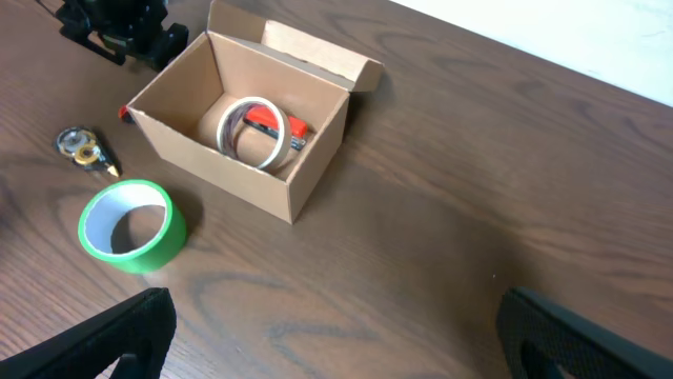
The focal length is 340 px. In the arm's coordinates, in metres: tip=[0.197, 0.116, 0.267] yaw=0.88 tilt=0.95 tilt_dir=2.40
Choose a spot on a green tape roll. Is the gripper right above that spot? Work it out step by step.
Green tape roll: pixel (131, 194)
Going straight down, the gripper lands at: (316, 363)
Error right in the image ≈ -0.208 m
Error up in the image ≈ 0.161 m
Image right, in the arm's axes = (cos(yaw), sin(yaw)) = (cos(0.88), sin(0.88)) = (0.637, 0.771)
Image up, in the arm's axes = (-sin(yaw), cos(yaw)) = (-0.771, 0.637)
Move = error right * image right + error up * image up = -0.208 * (0.637, 0.771) + 0.161 * (-0.771, 0.637) = (-0.257, -0.058) m
New position = tip + move = (0.197, 0.116) + (-0.257, -0.058) = (-0.060, 0.058) m
Length of the move = sqrt((-0.257)^2 + (-0.058)^2) = 0.263 m
Lined up (within 0.02 m)? 0.263 >= 0.02, so no
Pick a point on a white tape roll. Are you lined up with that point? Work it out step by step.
White tape roll: pixel (284, 141)
Going straight down, the gripper lands at: (316, 363)
Error right in the image ≈ -0.044 m
Error up in the image ≈ 0.223 m
Image right, in the arm's axes = (cos(yaw), sin(yaw)) = (cos(0.88), sin(0.88)) = (0.637, 0.771)
Image up, in the arm's axes = (-sin(yaw), cos(yaw)) = (-0.771, 0.637)
Move = error right * image right + error up * image up = -0.044 * (0.637, 0.771) + 0.223 * (-0.771, 0.637) = (-0.200, 0.108) m
New position = tip + move = (0.197, 0.116) + (-0.200, 0.108) = (-0.003, 0.224) m
Length of the move = sqrt((-0.200)^2 + 0.108^2) = 0.227 m
Lined up (within 0.02 m)? 0.227 >= 0.02, so no
